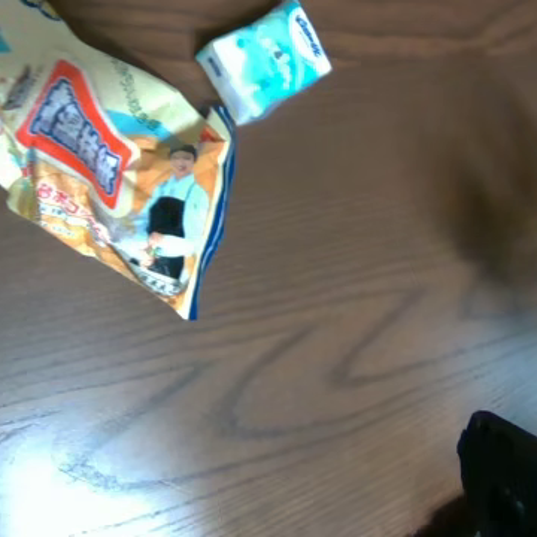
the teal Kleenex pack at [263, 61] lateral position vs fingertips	2.6 cm right
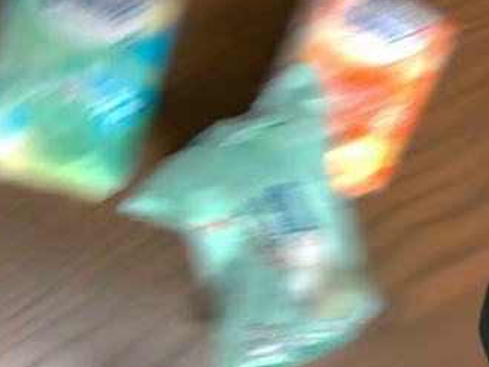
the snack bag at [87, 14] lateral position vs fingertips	4.3 cm left
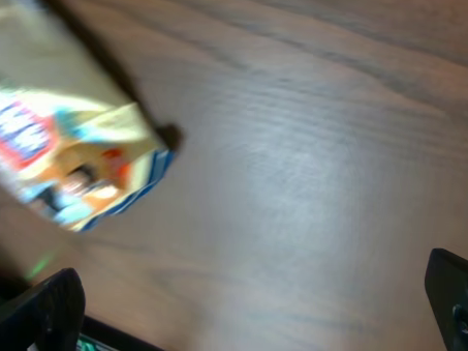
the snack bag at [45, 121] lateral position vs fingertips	11.9 cm left
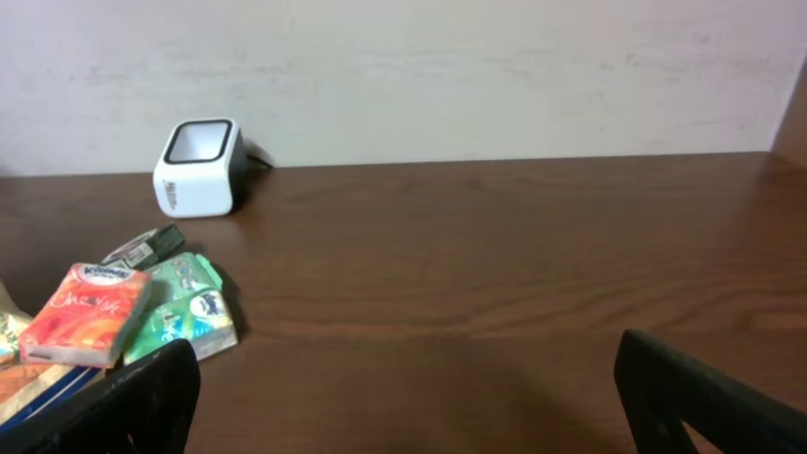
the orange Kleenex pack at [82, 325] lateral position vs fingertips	20.8 cm left
